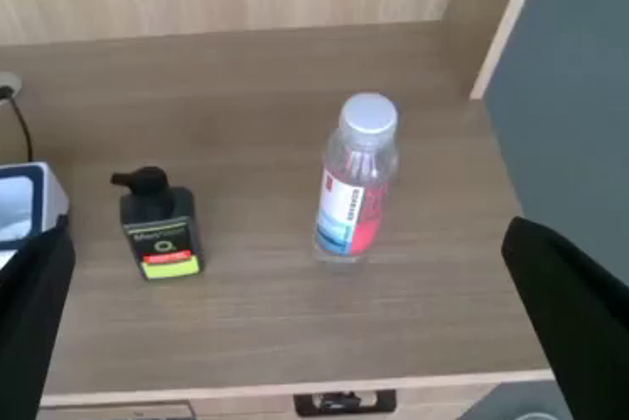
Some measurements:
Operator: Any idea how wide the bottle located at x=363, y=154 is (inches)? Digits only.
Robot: 2.1
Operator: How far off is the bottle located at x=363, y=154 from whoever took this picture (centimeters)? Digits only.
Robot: 41.0
